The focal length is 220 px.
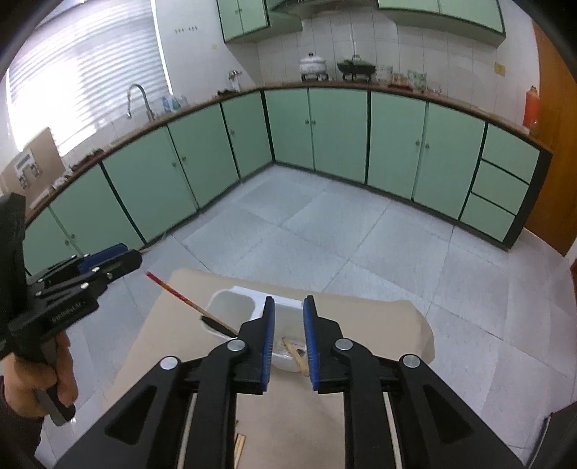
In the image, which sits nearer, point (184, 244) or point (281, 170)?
point (184, 244)

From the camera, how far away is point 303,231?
4.429 feet

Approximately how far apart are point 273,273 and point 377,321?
2.650 ft

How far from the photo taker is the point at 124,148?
0.973 meters

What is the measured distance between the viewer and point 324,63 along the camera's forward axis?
4.361ft

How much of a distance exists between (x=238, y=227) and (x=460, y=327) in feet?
4.704

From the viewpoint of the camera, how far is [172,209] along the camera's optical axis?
4.657ft

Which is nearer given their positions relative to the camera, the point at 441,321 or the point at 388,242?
the point at 441,321

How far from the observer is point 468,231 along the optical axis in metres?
1.143

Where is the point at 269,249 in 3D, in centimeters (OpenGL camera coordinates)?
(-10.7, -1.9, -127.5)

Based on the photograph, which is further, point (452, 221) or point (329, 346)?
point (452, 221)

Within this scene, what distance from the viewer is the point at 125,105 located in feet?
3.766

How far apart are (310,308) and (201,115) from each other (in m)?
1.631

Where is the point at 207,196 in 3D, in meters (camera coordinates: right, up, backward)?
(-0.630, 0.382, -1.608)

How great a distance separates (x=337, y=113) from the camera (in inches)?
51.75

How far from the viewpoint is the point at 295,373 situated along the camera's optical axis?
12.98 inches

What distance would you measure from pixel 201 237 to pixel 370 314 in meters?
1.296

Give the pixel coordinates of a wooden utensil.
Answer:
(298, 355)
